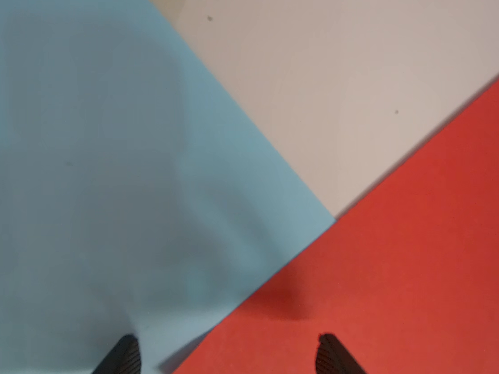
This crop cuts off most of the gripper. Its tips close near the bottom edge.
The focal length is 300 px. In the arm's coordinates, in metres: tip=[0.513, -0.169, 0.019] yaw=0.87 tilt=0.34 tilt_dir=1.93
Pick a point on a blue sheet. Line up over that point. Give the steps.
Blue sheet: at (55, 197)
Spot straight below the gripper: (228, 335)
Offset right in the picture ~ -0.051 m
Offset up in the picture ~ 0.048 m
Picture right, in the arm's axes = (cos(yaw), sin(yaw)) = (cos(0.87), sin(0.87)) = (0.645, 0.764)
Picture up, in the arm's axes = (-sin(yaw), cos(yaw)) = (-0.764, 0.645)
Move = offset right * picture right + offset up * picture up = -0.051 * (0.645, 0.764) + 0.048 * (-0.764, 0.645) = (-0.070, -0.008) m
New position = tip + move = (0.513, -0.169) + (-0.070, -0.008) = (0.443, -0.177) m
Distance to move = sqrt((-0.070)**2 + (-0.008)**2) = 0.070 m
Lined up before the move (within 0.02 m)? 0.070 >= 0.02, so no
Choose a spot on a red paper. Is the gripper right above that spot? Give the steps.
Red paper: at (430, 279)
Spot straight below the gripper: (228, 335)
Offset right in the picture ~ 0.078 m
Offset up in the picture ~ 0.013 m
Picture right, in the arm's axes = (cos(yaw), sin(yaw)) = (cos(0.87), sin(0.87)) = (0.645, 0.764)
Picture up, in the arm's axes = (-sin(yaw), cos(yaw)) = (-0.764, 0.645)
Move = offset right * picture right + offset up * picture up = 0.078 * (0.645, 0.764) + 0.013 * (-0.764, 0.645) = (0.040, 0.068) m
New position = tip + move = (0.513, -0.169) + (0.040, 0.068) = (0.553, -0.101) m
Distance to move = sqrt(0.040**2 + 0.068**2) = 0.079 m
Lined up (within 0.02 m)? 0.079 >= 0.02, so no
